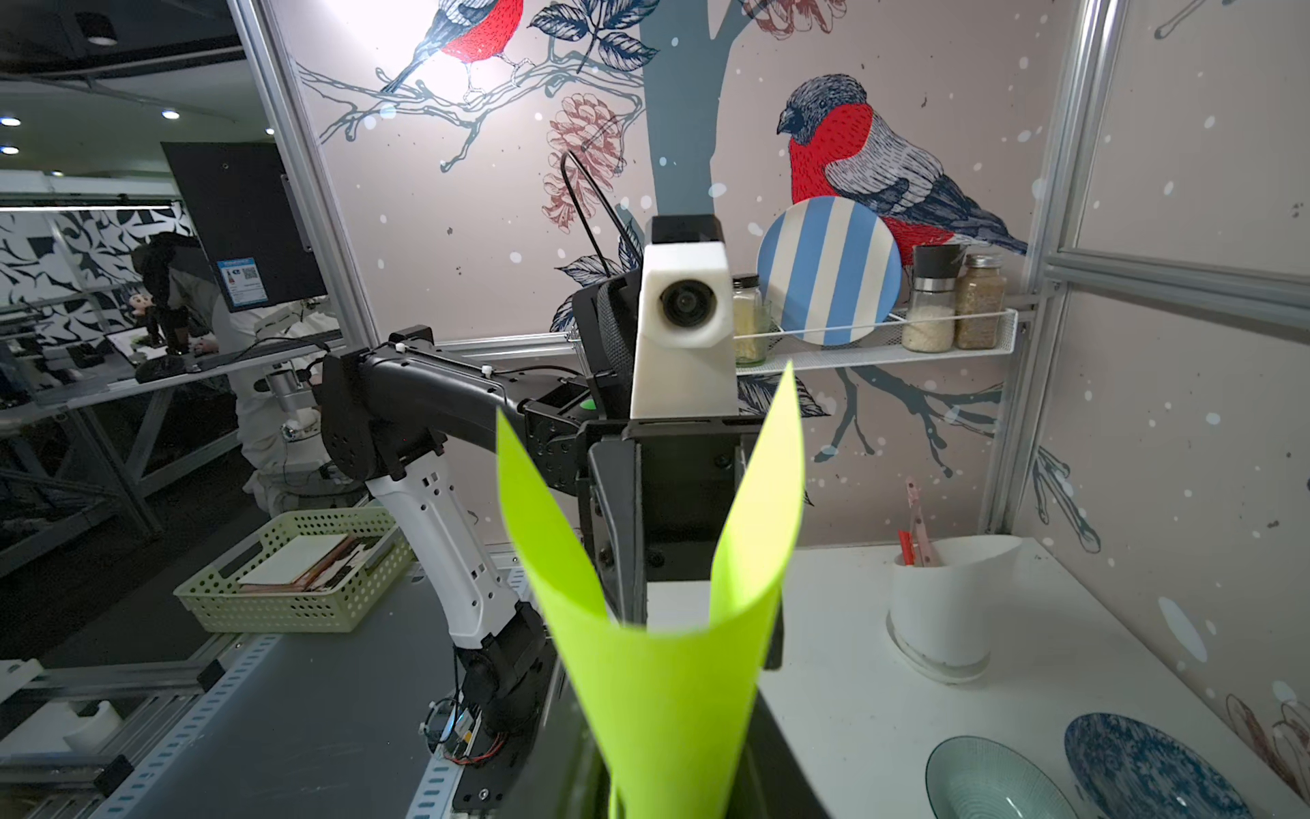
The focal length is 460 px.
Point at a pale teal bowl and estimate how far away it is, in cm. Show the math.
Position in the image: (984, 783)
Endpoints: (926, 777), (1046, 777)
Apparent size = 1046 - 926 = 120 px
Real size: about 10.2 cm
Distance from the camera = focal length * real size / apparent size = 460 * 10.2 / 120 = 39.1 cm
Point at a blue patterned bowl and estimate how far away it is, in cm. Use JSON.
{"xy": [1143, 777], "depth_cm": 43.3}
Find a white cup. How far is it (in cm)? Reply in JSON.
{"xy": [943, 598], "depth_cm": 51.0}
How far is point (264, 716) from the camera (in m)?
0.600
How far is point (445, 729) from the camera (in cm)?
54.2
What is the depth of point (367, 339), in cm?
72.2
